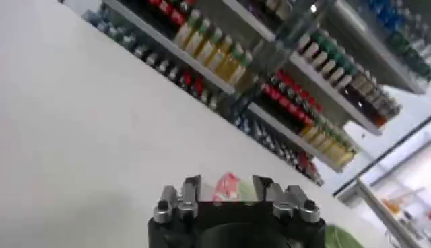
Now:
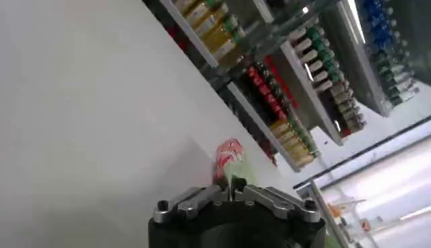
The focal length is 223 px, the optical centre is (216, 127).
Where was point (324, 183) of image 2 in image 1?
[376, 176]
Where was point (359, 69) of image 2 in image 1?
[377, 56]
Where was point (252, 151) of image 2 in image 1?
[281, 170]
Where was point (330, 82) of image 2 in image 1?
[348, 77]
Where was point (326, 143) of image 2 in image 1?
[363, 136]
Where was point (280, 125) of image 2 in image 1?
[309, 129]
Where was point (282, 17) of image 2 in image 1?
[283, 31]
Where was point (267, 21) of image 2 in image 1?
[270, 40]
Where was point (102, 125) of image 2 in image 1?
[158, 195]
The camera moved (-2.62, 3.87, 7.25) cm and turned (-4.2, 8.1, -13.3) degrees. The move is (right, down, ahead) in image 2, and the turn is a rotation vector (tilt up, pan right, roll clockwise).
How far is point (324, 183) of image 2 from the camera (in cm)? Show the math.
Match in image 1: (376, 176)
Lens distortion: small
Corrected for the turn = (376, 176) rotated by (4.2, -8.1, 13.3) degrees = (319, 185)
Shift in x = 319 - 324 = -5 px, too small to triangulate
Depth ≈ 262.9 cm
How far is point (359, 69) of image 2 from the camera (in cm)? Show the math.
Match in image 1: (377, 56)
Lens distortion: small
Corrected for the turn = (377, 56) rotated by (4.2, -8.1, 13.3) degrees = (348, 78)
Shift in x = 348 - 359 = -11 px
Pixels from centre = 348 - 216 = 132 px
Depth = (focal length × move right - pixels from centre × move ahead) / shift = (223 × (-2.62) - 132 × 7.25) / (-11) = (-584.26 - 957) / (-11) = -1541.26 / (-11) = 140.1 cm
